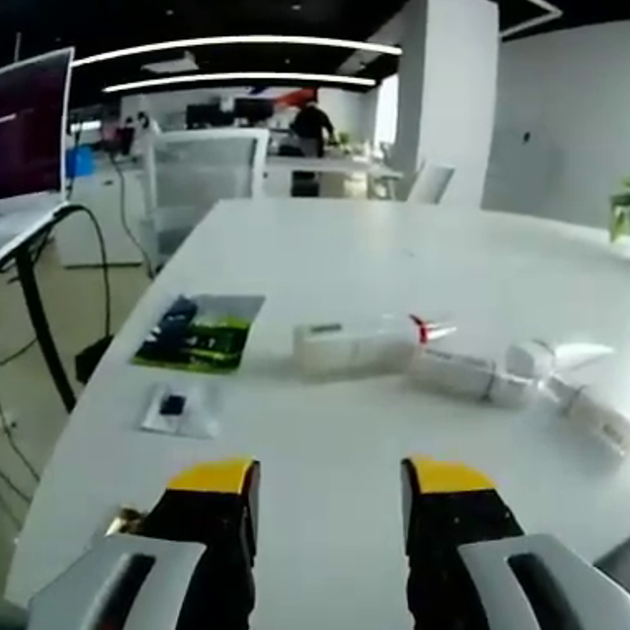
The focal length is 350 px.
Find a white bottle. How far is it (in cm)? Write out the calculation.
Position in the image: (358, 347)
Edge pixels: (371, 318), (377, 374)
Size in pixels = √((377 - 371)² + (374 - 318)²) = 56 px
Actual size ≈ 5.4 cm
Depth = focal length · actual size / size in pixels = 350 · 5.4 / 56 = 33.8 cm
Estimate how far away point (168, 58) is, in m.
4.30
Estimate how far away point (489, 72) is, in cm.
254.9
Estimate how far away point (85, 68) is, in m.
3.58
